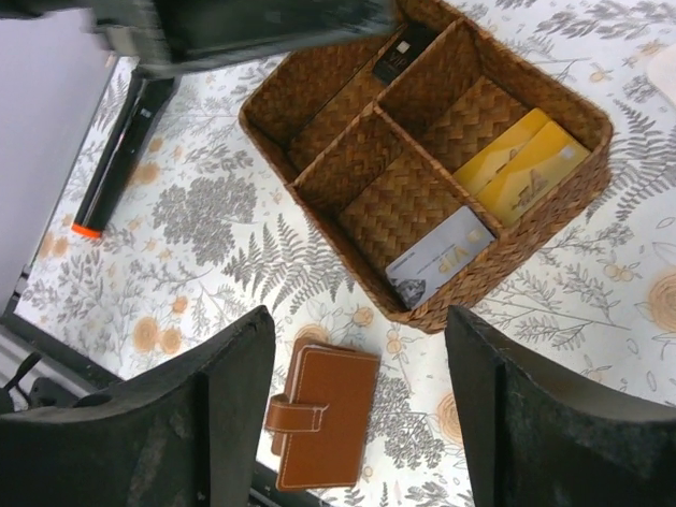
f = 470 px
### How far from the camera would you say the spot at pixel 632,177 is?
Somewhere near 33.1 centimetres.

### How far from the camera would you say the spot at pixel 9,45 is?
Somewhere near 65.4 centimetres.

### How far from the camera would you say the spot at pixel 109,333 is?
Somewhere near 55.4 centimetres.

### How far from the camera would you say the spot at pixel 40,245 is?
Somewhere near 69.1 centimetres.

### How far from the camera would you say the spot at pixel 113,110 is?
Somewhere near 66.2 centimetres.

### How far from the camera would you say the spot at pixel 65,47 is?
Somewhere near 70.9 centimetres.

